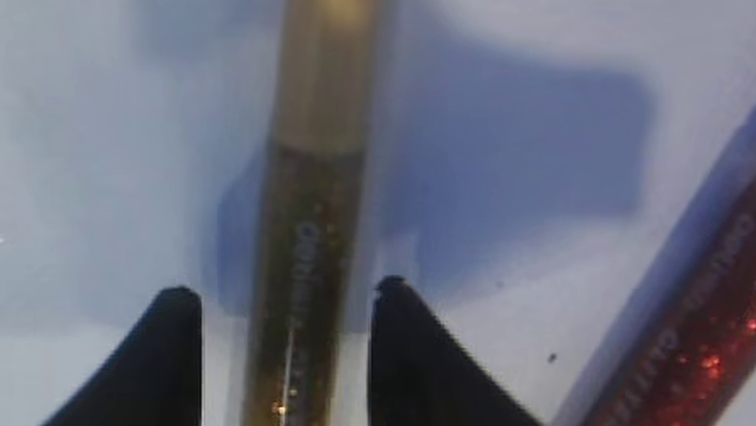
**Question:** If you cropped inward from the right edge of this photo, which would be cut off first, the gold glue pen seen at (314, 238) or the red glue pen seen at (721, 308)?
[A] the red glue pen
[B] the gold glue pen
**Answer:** A

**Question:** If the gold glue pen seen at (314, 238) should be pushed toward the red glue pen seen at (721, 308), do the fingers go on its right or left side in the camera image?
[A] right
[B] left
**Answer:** B

